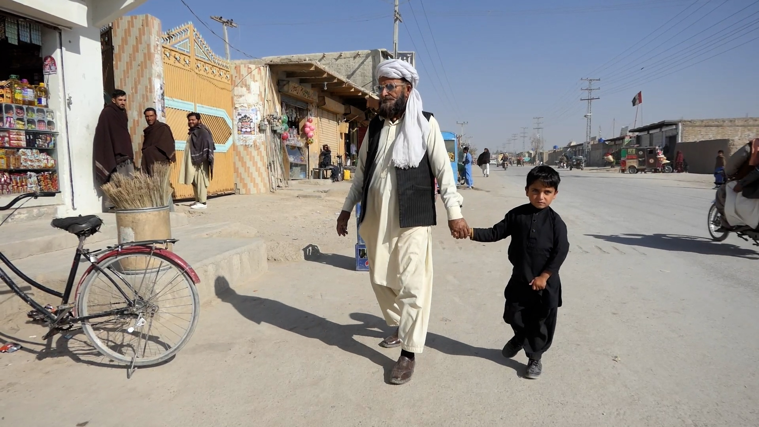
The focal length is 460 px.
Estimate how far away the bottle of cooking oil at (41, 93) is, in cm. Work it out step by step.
Endpoints: (41, 82), (42, 107)
Real span ≈ 29.9 cm
Span in pixels = √((42 - 41)² + (107 - 82)²) = 25 px
Depth = focal length × real span / span in pixels = 460 × 29.9 / 25 = 550.2 cm
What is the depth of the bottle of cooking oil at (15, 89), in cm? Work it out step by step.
Endpoints: (14, 74), (15, 103)
Real span ≈ 34.1 cm
Span in pixels = √((15 - 14)² + (103 - 74)²) = 29 px
Depth = focal length × real span / span in pixels = 460 × 34.1 / 29 = 540.9 cm
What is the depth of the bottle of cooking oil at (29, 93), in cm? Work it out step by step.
Endpoints: (26, 79), (27, 105)
Real span ≈ 31.2 cm
Span in pixels = √((27 - 26)² + (105 - 79)²) = 26 px
Depth = focal length × real span / span in pixels = 460 × 31.2 / 26 = 552.0 cm
